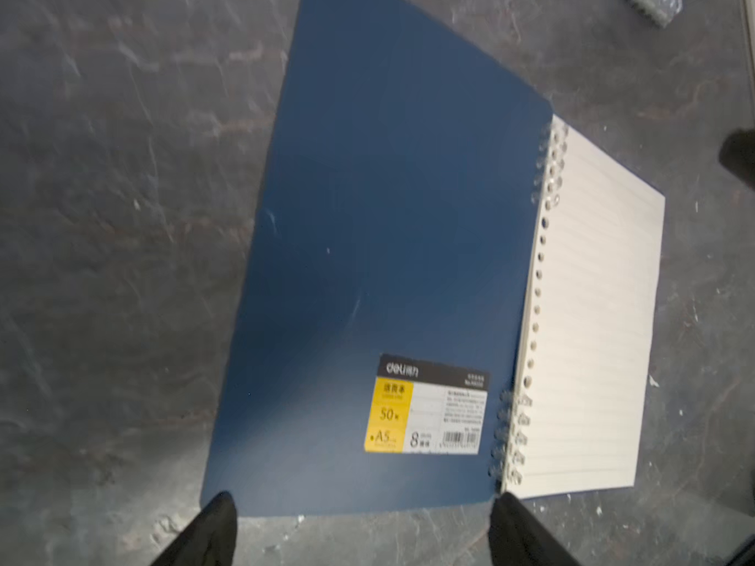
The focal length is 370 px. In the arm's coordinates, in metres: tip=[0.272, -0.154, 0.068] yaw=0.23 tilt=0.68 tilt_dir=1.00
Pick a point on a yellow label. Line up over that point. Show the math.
Yellow label: pixel (390, 407)
Going straight down, the gripper lands at: (292, 429)
Gap right in the image: about 0.046 m
Gap up in the image: about 0.002 m
Image right, in the arm's axes = (cos(yaw), sin(yaw)) = (cos(0.23), sin(0.23)) = (0.974, 0.228)
Image up, in the arm's axes = (-sin(yaw), cos(yaw)) = (-0.228, 0.974)
Move = gap right * image right + gap up * image up = 0.046 * (0.974, 0.228) + 0.002 * (-0.228, 0.974) = (0.044, 0.012) m
Target = tip + move = (0.272, -0.154) + (0.044, 0.012) = (0.316, -0.142) m
Distance to move = sqrt(0.044^2 + 0.012^2) = 0.046 m
Already lined up (within 0.02 m)? 0.046 >= 0.02, so no
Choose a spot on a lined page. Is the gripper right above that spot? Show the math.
Lined page: pixel (596, 257)
Going straight down, the gripper lands at: (292, 429)
Gap right in the image: about 0.206 m
Gap up in the image: about 0.071 m
Image right, in the arm's axes = (cos(yaw), sin(yaw)) = (cos(0.23), sin(0.23)) = (0.974, 0.228)
Image up, in the arm's axes = (-sin(yaw), cos(yaw)) = (-0.228, 0.974)
Move = gap right * image right + gap up * image up = 0.206 * (0.974, 0.228) + 0.071 * (-0.228, 0.974) = (0.184, 0.116) m
Target = tip + move = (0.272, -0.154) + (0.184, 0.116) = (0.456, -0.038) m
Distance to move = sqrt(0.184^2 + 0.116^2) = 0.218 m
Lined up (within 0.02 m)? 0.218 >= 0.02, so no
